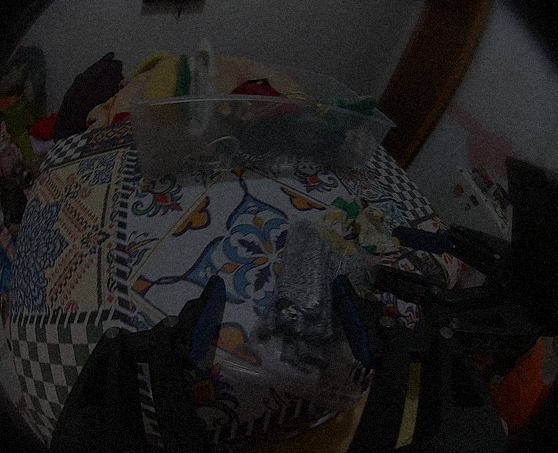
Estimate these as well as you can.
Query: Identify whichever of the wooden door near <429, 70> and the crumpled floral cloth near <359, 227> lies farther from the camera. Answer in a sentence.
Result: Of the wooden door near <429, 70> and the crumpled floral cloth near <359, 227>, the one farther from the camera is the wooden door.
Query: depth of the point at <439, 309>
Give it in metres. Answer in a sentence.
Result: Judging by eye, the point at <439, 309> is 0.090 m from the camera.
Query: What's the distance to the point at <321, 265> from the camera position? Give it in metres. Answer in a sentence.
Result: From the lens, the point at <321, 265> is about 0.122 m away.
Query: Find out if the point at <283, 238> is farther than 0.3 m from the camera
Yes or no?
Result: No
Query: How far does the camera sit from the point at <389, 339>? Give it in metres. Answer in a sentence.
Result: Measured from the camera, the point at <389, 339> is 0.063 m away.
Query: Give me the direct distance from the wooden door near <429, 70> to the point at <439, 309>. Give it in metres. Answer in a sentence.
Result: The distance of the wooden door near <429, 70> from the point at <439, 309> is about 2.292 m.
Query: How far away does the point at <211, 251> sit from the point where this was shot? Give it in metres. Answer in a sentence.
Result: The point at <211, 251> lies at roughly 0.140 m from the camera.
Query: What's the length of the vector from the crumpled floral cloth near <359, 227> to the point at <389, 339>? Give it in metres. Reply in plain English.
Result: Straight-line distance, the crumpled floral cloth near <359, 227> to the point at <389, 339>: 0.110 m.
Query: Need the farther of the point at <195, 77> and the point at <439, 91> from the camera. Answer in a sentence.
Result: Looking at the point at <195, 77> and the point at <439, 91>, the one further back is the point at <439, 91>.
